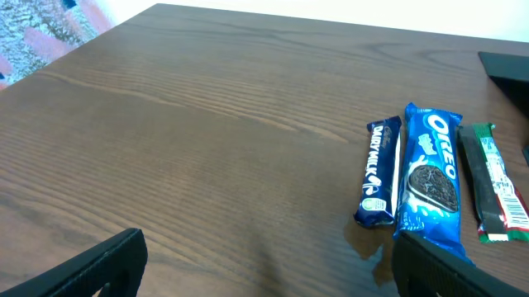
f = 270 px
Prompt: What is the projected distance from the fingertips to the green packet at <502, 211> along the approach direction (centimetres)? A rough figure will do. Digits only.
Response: 10

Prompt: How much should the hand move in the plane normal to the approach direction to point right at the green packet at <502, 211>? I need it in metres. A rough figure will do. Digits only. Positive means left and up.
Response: (-0.20, -0.07)

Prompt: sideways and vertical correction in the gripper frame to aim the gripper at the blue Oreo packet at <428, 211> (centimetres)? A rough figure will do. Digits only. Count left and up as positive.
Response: (-12, -6)

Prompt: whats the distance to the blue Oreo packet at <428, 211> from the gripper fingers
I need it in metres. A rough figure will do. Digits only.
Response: 0.16

